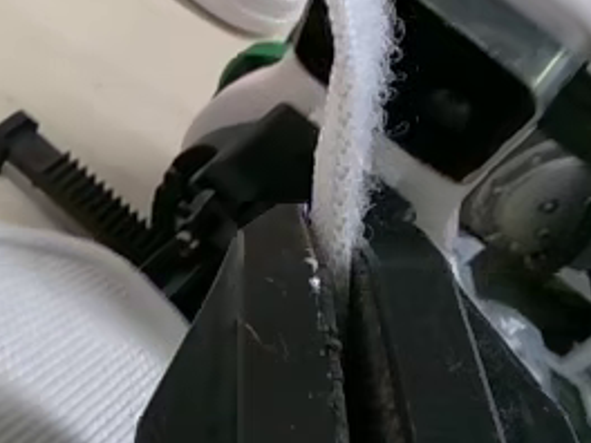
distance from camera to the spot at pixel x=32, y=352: 11.7 cm.
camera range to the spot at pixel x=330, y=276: 7.8 cm.
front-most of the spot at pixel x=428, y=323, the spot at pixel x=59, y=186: The spot at pixel x=428, y=323.
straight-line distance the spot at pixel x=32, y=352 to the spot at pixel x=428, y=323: 6.6 cm.
